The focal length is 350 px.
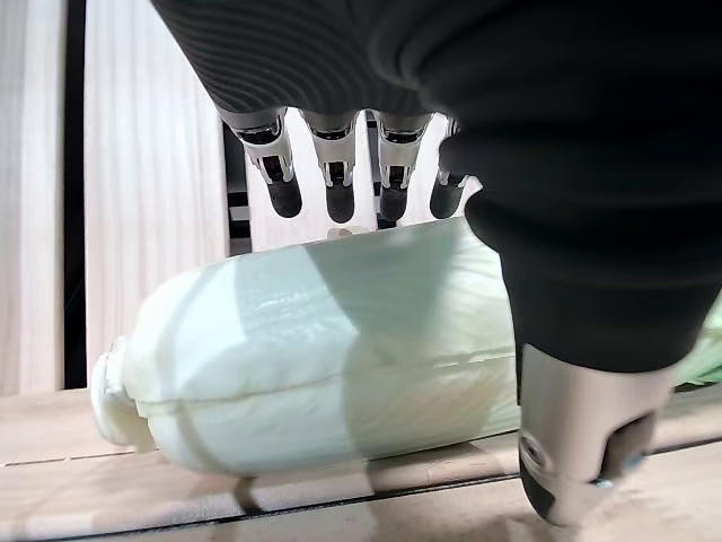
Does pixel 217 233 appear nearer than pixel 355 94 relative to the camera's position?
No

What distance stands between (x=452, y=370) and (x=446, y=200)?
4.37 inches

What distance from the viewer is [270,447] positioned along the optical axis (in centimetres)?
7.7

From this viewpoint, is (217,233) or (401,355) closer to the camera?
(401,355)

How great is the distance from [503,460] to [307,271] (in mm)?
68

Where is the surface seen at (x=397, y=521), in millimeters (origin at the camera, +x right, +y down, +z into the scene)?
(6, 48, 74)

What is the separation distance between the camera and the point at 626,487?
79mm

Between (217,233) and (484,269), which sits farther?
(217,233)

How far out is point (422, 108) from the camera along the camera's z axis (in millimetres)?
97

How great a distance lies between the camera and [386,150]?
0.145 metres

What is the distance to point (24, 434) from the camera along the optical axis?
0.397 ft

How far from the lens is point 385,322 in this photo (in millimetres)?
76

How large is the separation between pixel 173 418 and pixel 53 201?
0.160 m

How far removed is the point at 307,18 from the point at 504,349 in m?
0.074

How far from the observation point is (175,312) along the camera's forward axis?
7.6 cm

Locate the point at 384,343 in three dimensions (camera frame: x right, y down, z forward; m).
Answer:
(0.003, 0.011, 0.074)

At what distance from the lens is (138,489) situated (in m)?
0.086

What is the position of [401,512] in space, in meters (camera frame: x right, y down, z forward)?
(0.007, 0.047, 0.076)

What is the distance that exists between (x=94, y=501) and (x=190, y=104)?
174 millimetres

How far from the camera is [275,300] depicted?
80 millimetres

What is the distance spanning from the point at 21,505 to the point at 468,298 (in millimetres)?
116
